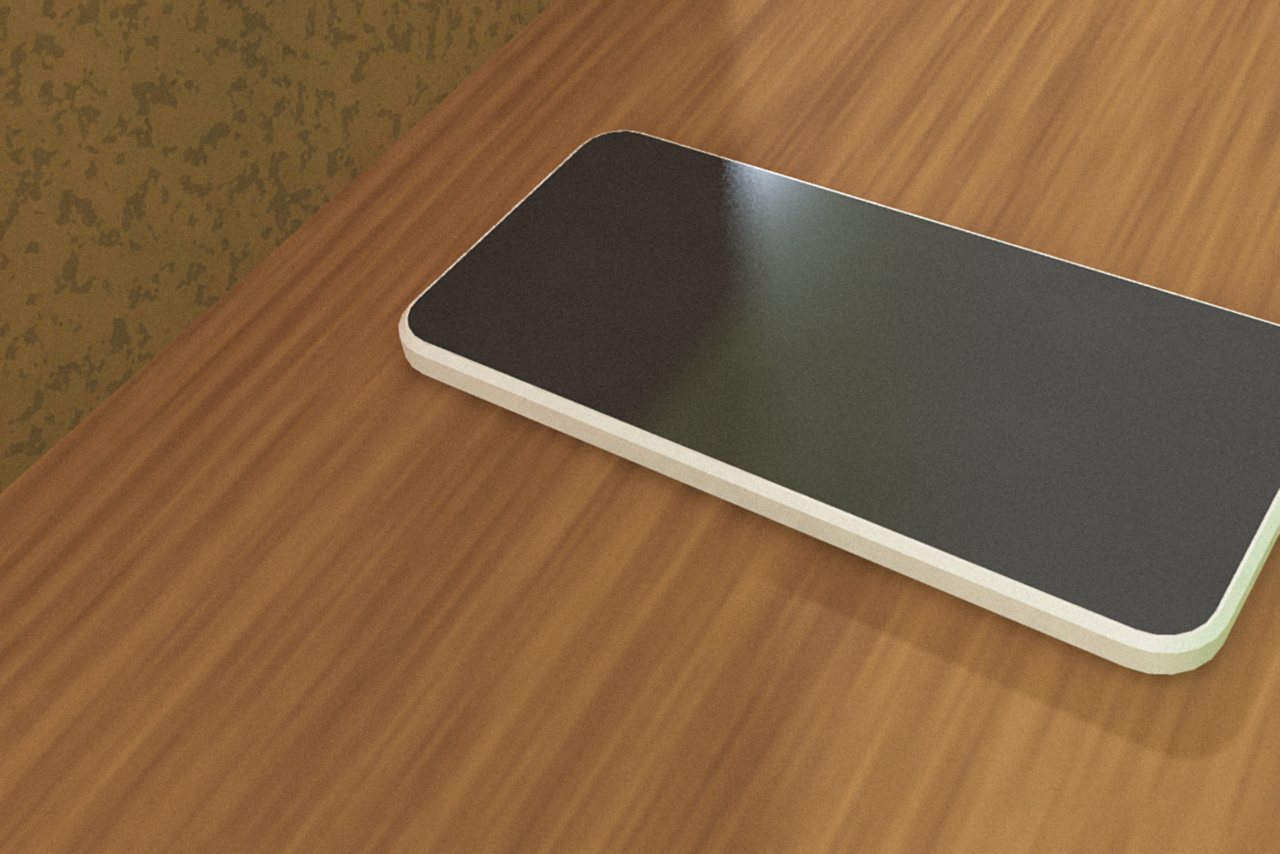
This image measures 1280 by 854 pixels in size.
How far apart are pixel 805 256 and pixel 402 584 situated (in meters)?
0.095

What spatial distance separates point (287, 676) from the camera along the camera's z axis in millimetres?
246

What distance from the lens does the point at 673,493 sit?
0.264 meters

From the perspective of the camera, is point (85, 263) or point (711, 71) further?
point (711, 71)

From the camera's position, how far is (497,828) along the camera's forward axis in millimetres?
223

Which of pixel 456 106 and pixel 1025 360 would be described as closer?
pixel 1025 360

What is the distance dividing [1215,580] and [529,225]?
14.3cm

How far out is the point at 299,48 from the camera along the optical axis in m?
0.311

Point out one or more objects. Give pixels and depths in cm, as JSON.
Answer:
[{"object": "phone", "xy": [885, 388], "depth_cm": 26.4}]

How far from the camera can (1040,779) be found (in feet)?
0.719

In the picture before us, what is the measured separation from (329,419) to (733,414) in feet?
0.244

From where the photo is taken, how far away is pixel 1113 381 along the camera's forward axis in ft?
0.851

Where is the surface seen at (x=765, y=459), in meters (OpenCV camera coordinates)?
(0.020, 0.005, 0.256)

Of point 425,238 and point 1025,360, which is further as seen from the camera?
point 425,238

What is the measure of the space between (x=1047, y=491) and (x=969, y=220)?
0.078 m

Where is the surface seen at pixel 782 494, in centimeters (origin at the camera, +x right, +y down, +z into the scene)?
(2.2, 1.1, 25.1)

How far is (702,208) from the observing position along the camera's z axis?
0.996ft

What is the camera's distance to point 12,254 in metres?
0.268
